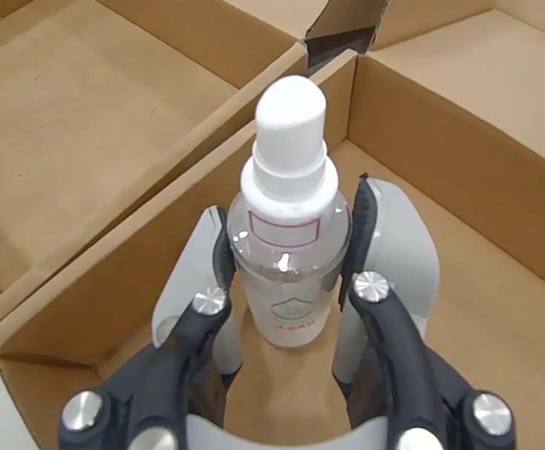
Pick the farther one: the spot at [515, 225] or the spot at [435, 407]. The spot at [515, 225].
The spot at [488, 359] is how far from the camera, in cm? No need to be exact. 17 cm.
Tell me how far into the scene the spot at [235, 397] sits, measured from the camera. Measure in cm. No need to be exact. 18 cm.
From where the camera stands, is the spot at [214, 145] or the spot at [487, 62] closer? The spot at [214, 145].
Let me check the distance from the spot at [515, 225] to the spot at [214, 145]. Measure in cm. No need to be exact. 16 cm.
What distance is the spot at [45, 70] from the camera at, in cm? No need to be exact. 29 cm.
